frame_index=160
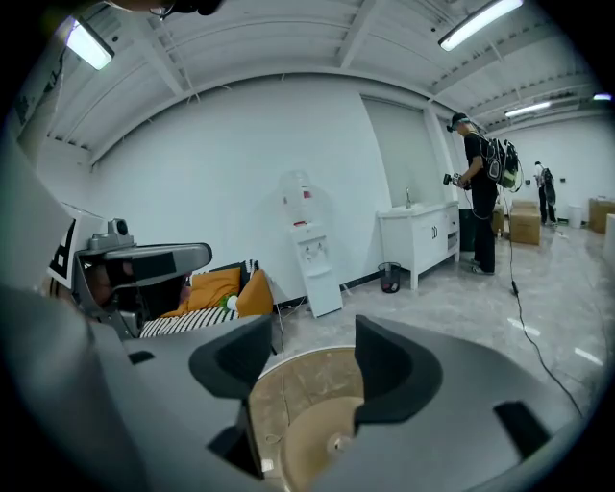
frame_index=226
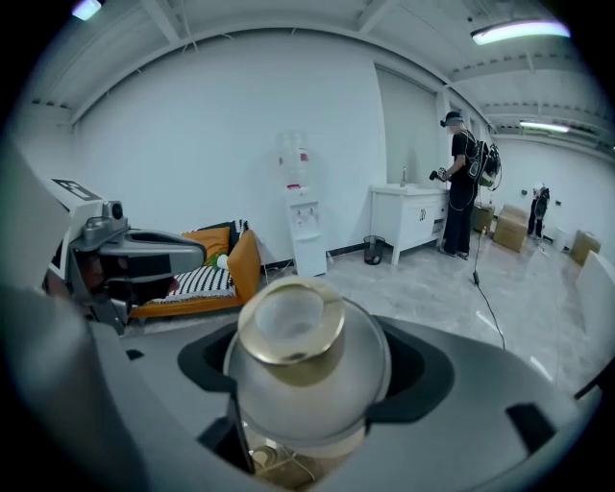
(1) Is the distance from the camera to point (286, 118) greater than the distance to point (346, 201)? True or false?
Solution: False
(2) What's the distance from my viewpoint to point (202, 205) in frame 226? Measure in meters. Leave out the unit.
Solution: 1.28
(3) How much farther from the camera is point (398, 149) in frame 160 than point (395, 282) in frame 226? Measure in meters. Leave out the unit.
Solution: 0.48
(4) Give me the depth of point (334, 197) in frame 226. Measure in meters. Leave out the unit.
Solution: 1.60
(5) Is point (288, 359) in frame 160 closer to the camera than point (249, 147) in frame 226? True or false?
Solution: True
